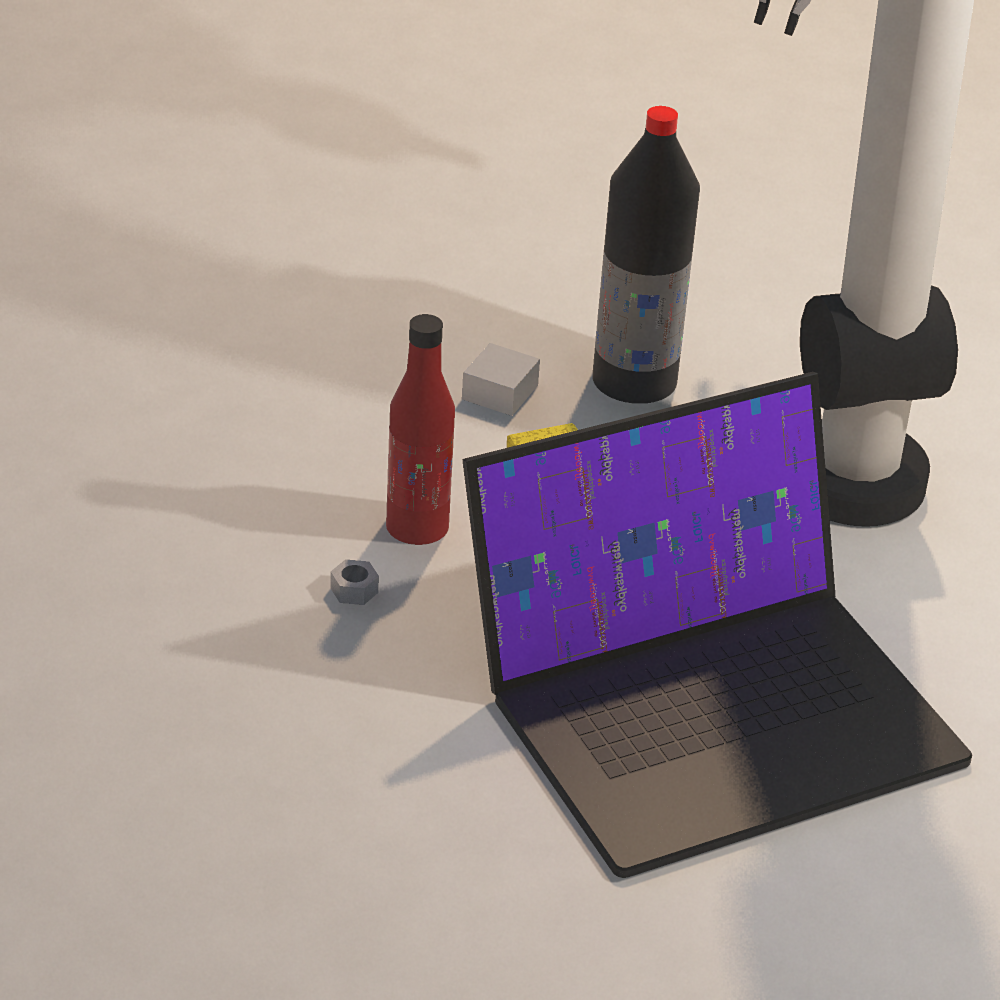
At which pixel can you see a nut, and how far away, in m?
[354, 582], 2.344 m

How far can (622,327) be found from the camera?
2.571m

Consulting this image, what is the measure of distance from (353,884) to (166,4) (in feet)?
5.001

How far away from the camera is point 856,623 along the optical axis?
235.0 cm

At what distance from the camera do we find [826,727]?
2.238 meters

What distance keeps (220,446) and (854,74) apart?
108.7 cm

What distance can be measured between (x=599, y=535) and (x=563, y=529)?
37 mm

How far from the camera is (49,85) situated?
3068 mm

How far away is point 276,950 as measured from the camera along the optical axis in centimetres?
201.9

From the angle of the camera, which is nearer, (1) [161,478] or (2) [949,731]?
(2) [949,731]

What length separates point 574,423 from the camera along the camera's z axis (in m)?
2.589

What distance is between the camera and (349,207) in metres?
2.889

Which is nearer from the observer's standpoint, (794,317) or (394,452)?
(394,452)

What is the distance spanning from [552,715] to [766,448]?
0.312 meters

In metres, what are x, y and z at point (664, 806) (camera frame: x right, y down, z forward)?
(0.137, 0.256, 2.151)

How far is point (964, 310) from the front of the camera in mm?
2790

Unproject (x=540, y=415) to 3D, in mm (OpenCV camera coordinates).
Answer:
(41, -85, 2597)

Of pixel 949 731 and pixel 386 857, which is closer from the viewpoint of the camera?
pixel 386 857
